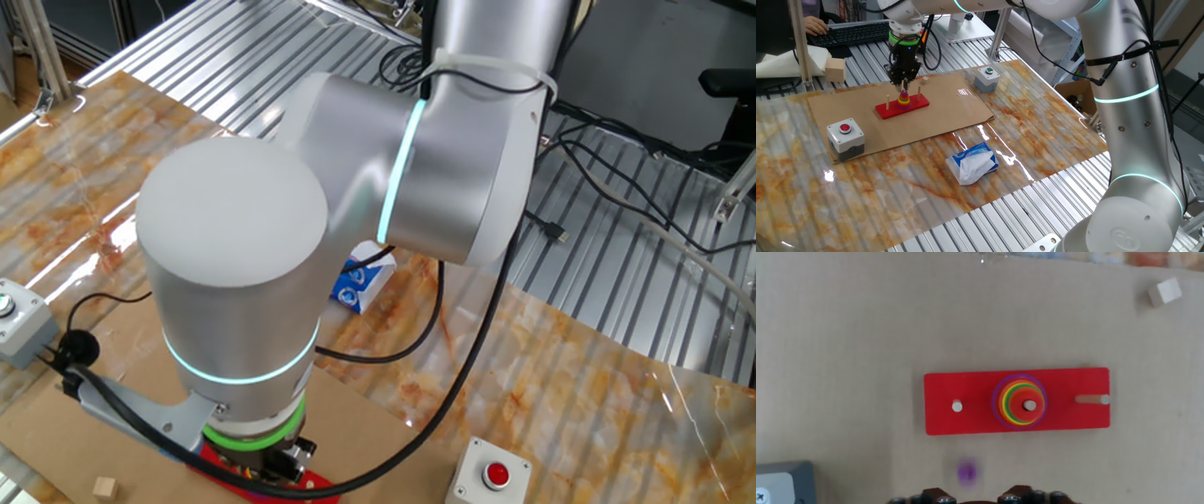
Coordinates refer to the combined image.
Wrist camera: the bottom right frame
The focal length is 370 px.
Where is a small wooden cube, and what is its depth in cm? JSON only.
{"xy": [1165, 293], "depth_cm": 35.4}
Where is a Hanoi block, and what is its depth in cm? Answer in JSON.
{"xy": [1021, 414], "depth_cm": 31.1}
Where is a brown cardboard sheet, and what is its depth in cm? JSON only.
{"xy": [836, 342], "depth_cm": 35.1}
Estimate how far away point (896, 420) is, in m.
0.358
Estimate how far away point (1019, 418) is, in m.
0.314
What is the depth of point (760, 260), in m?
0.344
